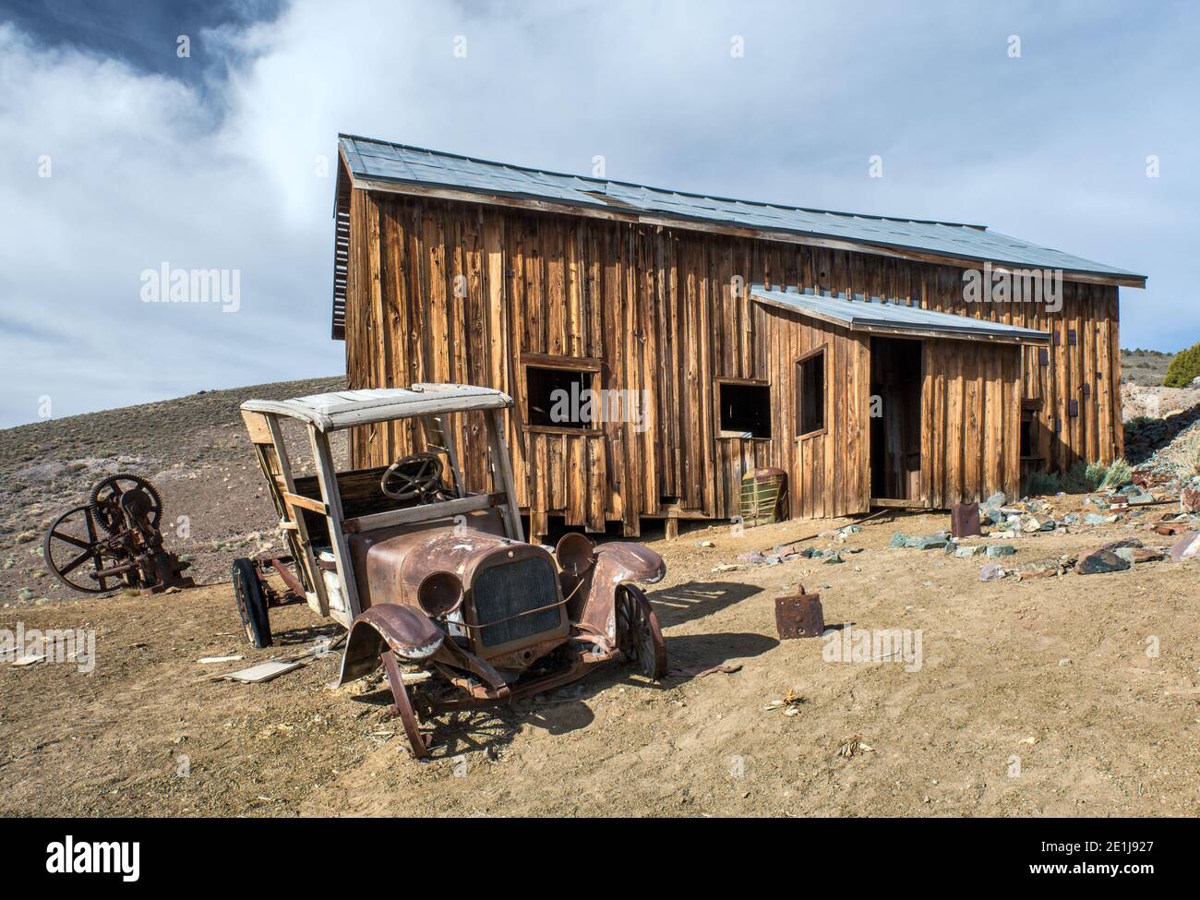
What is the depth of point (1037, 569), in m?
6.273
